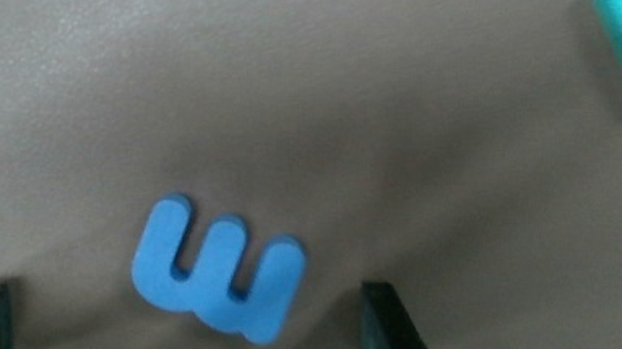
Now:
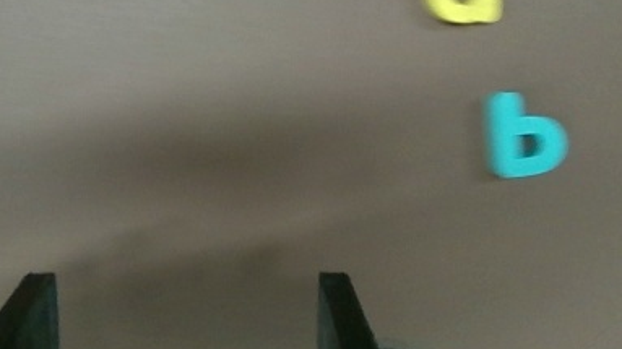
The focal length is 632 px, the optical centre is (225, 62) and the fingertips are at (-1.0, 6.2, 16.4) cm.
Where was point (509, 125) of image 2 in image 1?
out of view
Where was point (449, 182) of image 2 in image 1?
[580, 128]
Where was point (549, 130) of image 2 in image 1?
out of view
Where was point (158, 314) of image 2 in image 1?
out of view
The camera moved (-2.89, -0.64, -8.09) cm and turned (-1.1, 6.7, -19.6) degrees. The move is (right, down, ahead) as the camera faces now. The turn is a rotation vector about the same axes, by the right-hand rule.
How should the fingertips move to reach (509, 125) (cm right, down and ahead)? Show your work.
Same point in image 1: out of view, so can't triangulate
Estimated depth ≈ 23.0 cm
Right of the camera = (x − centre x) × depth / focal length = (509 − 225) × 23.0 / 632 = 10.3 cm
Down from the camera = (y − centre y) × depth / focal length = (125 − 62) × 23.0 / 632 = 2.3 cm
From the fingertips = (right, down, depth) − fingertips = (10.3, 2.3, 23.0) − (-1.0, 6.2, 16.4) = (11.3, -3.9, 6.6) cm
Between the fingers? no
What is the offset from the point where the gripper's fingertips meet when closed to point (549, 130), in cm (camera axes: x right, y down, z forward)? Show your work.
Same point in image 1: out of view, so can't triangulate
Estimated depth ≈ 23.1 cm
Right of the camera = (x − centre x) × depth / focal length = (549 − 225) × 23.1 / 632 = 11.8 cm
Down from the camera = (y − centre y) × depth / focal length = (130 − 62) × 23.1 / 632 = 2.5 cm
From the fingertips = (right, down, depth) − fingertips = (11.8, 2.5, 23.1) − (-1.0, 6.2, 16.4) = (12.8, -3.7, 6.7) cm
Between the fingers? no
